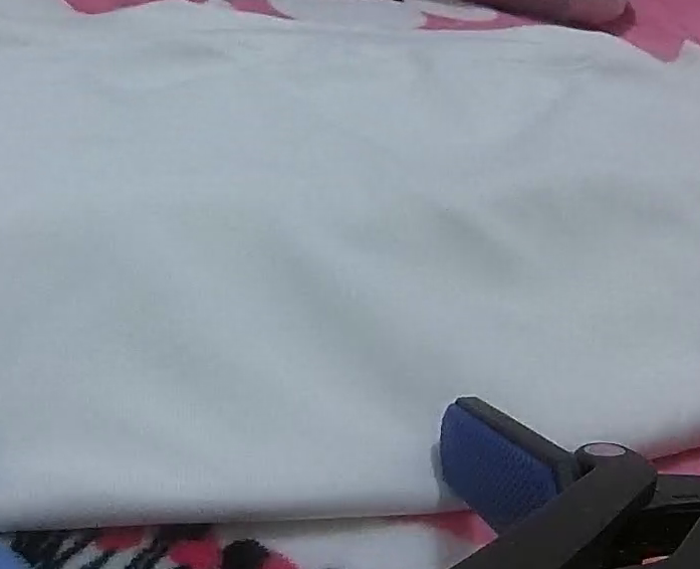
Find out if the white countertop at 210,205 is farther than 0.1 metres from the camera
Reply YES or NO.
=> not in this picture
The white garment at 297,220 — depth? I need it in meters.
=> 0.187 metres
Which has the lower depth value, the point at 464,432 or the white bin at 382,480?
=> no white bin visible
